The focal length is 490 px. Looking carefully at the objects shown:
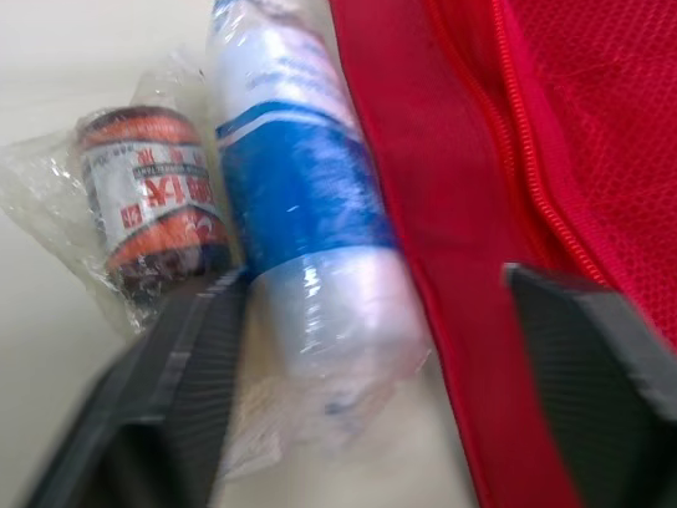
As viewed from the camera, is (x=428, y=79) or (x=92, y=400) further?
(x=428, y=79)

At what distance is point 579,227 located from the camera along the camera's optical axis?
0.115m

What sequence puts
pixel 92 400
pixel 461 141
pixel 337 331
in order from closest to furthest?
pixel 92 400 → pixel 337 331 → pixel 461 141

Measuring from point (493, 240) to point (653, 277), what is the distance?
0.040 m

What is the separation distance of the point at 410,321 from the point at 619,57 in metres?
0.102

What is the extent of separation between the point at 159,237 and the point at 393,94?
75 mm

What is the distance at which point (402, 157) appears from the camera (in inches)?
4.94

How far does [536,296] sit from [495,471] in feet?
0.148

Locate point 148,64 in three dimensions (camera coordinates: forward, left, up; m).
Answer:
(0.132, 0.052, 0.052)

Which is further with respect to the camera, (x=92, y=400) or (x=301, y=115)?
(x=301, y=115)

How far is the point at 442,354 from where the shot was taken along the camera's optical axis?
0.374 feet

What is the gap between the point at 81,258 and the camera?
4.47 inches

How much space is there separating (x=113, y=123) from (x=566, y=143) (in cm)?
11.2

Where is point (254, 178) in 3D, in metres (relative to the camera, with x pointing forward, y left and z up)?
(0.100, 0.017, 0.016)

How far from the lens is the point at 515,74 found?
12.7 centimetres

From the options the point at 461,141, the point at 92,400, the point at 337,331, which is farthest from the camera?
the point at 461,141

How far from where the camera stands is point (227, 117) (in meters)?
0.107

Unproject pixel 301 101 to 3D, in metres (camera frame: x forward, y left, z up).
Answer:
(0.105, 0.008, 0.033)

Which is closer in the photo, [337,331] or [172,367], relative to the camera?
[172,367]

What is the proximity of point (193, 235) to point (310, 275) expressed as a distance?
2.7 centimetres

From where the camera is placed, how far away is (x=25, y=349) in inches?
4.14

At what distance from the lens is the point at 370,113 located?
131 millimetres

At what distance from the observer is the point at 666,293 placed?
0.382 feet
